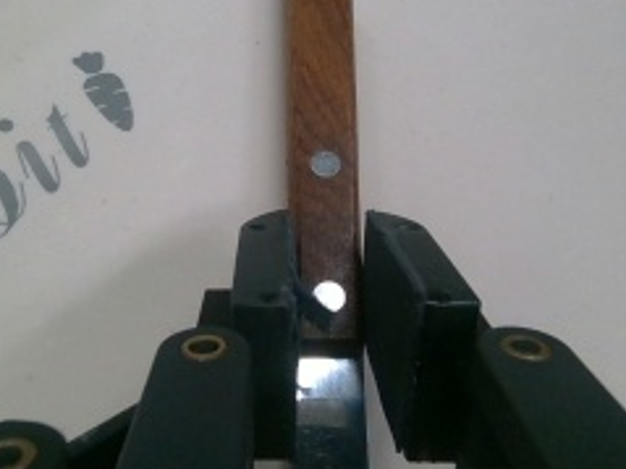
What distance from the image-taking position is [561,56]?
178mm

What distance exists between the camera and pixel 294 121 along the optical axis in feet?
0.360

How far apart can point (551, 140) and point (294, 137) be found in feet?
0.284

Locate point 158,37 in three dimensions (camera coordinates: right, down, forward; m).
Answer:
(-0.035, -0.045, 0.129)

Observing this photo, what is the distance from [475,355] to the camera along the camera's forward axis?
0.074m

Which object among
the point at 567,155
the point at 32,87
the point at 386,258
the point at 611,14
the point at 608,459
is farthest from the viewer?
the point at 611,14

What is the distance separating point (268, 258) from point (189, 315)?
2.7 cm

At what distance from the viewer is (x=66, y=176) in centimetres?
10.8

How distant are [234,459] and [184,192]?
7.2 centimetres

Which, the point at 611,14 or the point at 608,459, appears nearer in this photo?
the point at 608,459

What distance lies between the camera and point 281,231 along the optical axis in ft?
0.316

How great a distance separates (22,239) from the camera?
10.0cm

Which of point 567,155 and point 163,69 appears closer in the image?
point 163,69

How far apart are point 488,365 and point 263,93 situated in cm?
8.6

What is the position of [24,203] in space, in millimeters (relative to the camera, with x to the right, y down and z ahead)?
(-54, -6, 103)

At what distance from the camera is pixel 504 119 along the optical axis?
0.519ft

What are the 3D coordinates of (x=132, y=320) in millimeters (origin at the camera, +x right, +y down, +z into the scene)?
(-33, 16, 102)

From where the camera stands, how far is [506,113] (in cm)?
15.9

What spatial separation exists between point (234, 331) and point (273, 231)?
0.081 feet

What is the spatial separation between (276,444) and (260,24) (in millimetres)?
102

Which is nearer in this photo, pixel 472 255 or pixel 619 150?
pixel 472 255

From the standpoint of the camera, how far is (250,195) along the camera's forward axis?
0.117 meters

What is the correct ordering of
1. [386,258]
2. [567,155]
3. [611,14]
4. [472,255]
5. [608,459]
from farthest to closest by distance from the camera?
[611,14], [567,155], [472,255], [386,258], [608,459]
